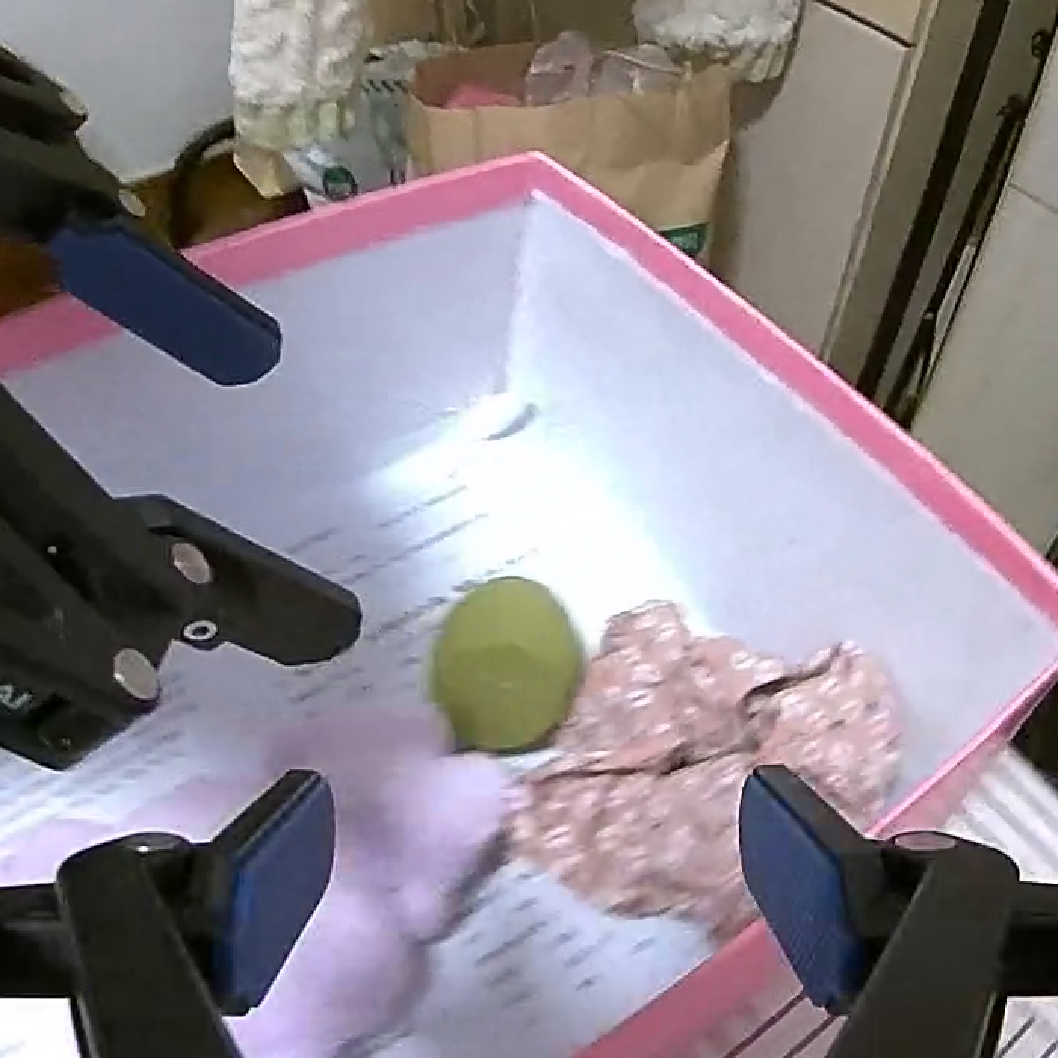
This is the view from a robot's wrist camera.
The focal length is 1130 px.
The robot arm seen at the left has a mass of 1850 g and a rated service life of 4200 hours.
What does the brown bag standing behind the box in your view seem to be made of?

Brown paper

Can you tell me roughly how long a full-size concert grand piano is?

About 2.7 metres

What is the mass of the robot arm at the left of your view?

The robot arm at the left has a mass of 1850 g.

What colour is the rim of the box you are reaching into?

The rim of the box is pink.

Find the true width of the green soft ball at pixel [508, 662]. Use metres.

0.040 metres

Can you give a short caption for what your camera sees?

Robot grippers over a box of soft items

